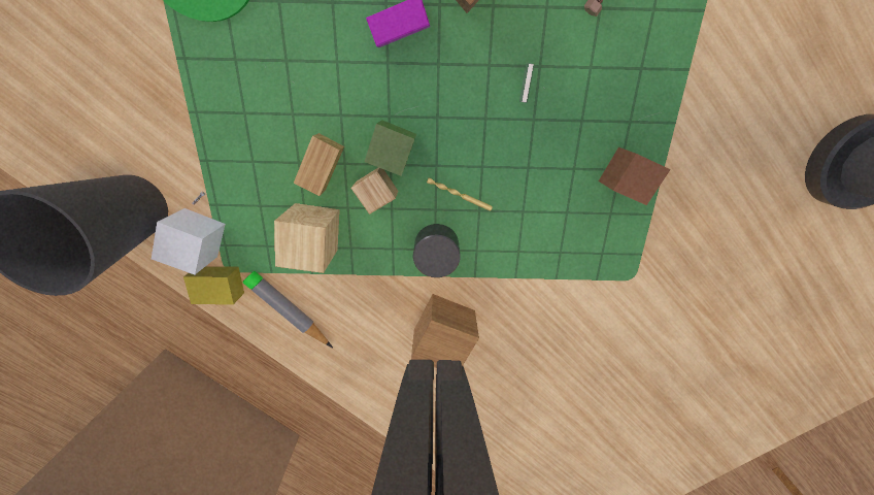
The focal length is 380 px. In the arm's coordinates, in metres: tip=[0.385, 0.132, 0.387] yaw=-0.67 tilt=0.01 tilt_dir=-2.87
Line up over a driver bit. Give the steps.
Driver bit: at (527, 83)
Going straight down, the gripper lands at: (438, 166)
Error right in the picture ≈ 0.078 m
Error up in the picture ≈ 0.080 m
Picture right, in the arm's axes = (cos(yaw), sin(yaw)) = (cos(-0.67), sin(-0.67)) = (0.784, -0.621)
Picture up, in the arm's axes = (-sin(yaw), cos(yaw)) = (0.621, 0.784)
Move = error right * picture right + error up * picture up = 0.078 * (0.784, -0.621) + 0.080 * (0.621, 0.784) = (0.111, 0.014) m
Target = tip + move = (0.385, 0.132) + (0.111, 0.014) = (0.496, 0.146) m
Distance to move = sqrt(0.111^2 + 0.014^2) = 0.112 m
Lined up before the move (within 0.02 m)? 0.112 >= 0.02, so no
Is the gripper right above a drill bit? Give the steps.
Drill bit: at (462, 195)
Going straight down, the gripper lands at: (438, 166)
Error right in the picture ≈ 0.025 m
Error up in the picture ≈ -0.029 m
Picture right, in the arm's axes = (cos(yaw), sin(yaw)) = (cos(-0.67), sin(-0.67)) = (0.784, -0.621)
Picture up, in the arm's axes = (-sin(yaw), cos(yaw)) = (0.621, 0.784)
Move = error right * picture right + error up * picture up = 0.025 * (0.784, -0.621) + (-0.029) * (0.621, 0.784) = (0.002, -0.038) m
Target = tip + move = (0.385, 0.132) + (0.002, -0.038) = (0.387, 0.094) m
Distance to move = sqrt(0.002^2 + (-0.038)^2) = 0.038 m
Lined up (within 0.02 m)? 0.038 >= 0.02, so no
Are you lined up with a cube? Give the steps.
Cube: at (390, 147)
Going straight down, the gripper lands at: (438, 166)
Error right in the picture ≈ -0.044 m
Error up in the picture ≈ 0.022 m
Picture right, in the arm's axes = (cos(yaw), sin(yaw)) = (cos(-0.67), sin(-0.67)) = (0.784, -0.621)
Picture up, in the arm's axes = (-sin(yaw), cos(yaw)) = (0.621, 0.784)
Move = error right * picture right + error up * picture up = -0.044 * (0.784, -0.621) + 0.022 * (0.621, 0.784) = (-0.021, 0.045) m
Target = tip + move = (0.385, 0.132) + (-0.021, 0.045) = (0.364, 0.177) m
Distance to move = sqrt((-0.021)^2 + 0.045^2) = 0.050 m
Lined up (within 0.02 m)? 0.050 >= 0.02, so no
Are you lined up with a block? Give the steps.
Block: at (318, 164)
Going straight down, the gripper lands at: (438, 166)
Error right in the picture ≈ -0.116 m
Error up in the picture ≈ 0.003 m
Picture right, in the arm's axes = (cos(yaw), sin(yaw)) = (cos(-0.67), sin(-0.67)) = (0.784, -0.621)
Picture up, in the arm's axes = (-sin(yaw), cos(yaw)) = (0.621, 0.784)
Move = error right * picture right + error up * picture up = -0.116 * (0.784, -0.621) + 0.003 * (0.621, 0.784) = (-0.089, 0.074) m
Target = tip + move = (0.385, 0.132) + (-0.089, 0.074) = (0.296, 0.206) m
Distance to move = sqrt((-0.089)^2 + 0.074^2) = 0.116 m
Lined up (within 0.02 m)? 0.116 >= 0.02, so no
